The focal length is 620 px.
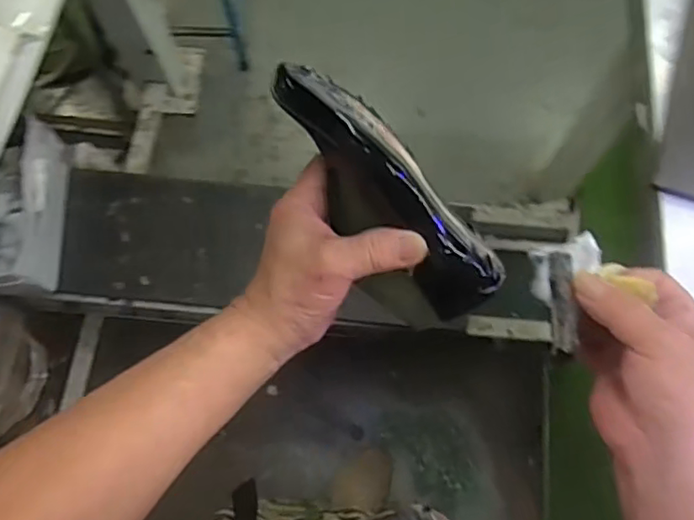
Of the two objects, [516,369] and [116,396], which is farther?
[516,369]

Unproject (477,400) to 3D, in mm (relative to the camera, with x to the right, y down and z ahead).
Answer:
(293, 314, 1378)

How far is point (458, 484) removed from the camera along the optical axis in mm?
1322

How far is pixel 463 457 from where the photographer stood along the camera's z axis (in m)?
1.364

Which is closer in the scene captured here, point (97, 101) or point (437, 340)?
point (437, 340)

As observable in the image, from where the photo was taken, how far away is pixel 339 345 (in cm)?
141.4

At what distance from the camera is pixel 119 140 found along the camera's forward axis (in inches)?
64.70

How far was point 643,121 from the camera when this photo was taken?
0.781 metres

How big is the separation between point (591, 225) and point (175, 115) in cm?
108.7

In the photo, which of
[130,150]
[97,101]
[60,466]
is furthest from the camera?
[97,101]

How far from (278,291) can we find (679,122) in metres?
0.870

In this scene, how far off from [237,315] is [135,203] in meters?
0.941

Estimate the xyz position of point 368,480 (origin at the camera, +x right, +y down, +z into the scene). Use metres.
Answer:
(0.049, 0.488, 1.368)

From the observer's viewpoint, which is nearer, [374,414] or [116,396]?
[116,396]

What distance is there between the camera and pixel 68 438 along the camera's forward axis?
327 millimetres

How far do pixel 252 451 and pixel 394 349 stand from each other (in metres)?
0.389

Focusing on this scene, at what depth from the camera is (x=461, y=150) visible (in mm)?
1592

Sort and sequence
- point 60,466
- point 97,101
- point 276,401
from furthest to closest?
point 97,101
point 276,401
point 60,466

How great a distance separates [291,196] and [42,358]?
1.141 m

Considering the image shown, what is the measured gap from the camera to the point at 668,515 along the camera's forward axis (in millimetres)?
338

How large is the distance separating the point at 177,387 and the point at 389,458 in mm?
1093

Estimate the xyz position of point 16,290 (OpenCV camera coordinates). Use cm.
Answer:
(-57.4, 5.3, 109.7)

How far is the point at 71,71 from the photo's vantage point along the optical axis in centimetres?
175.2
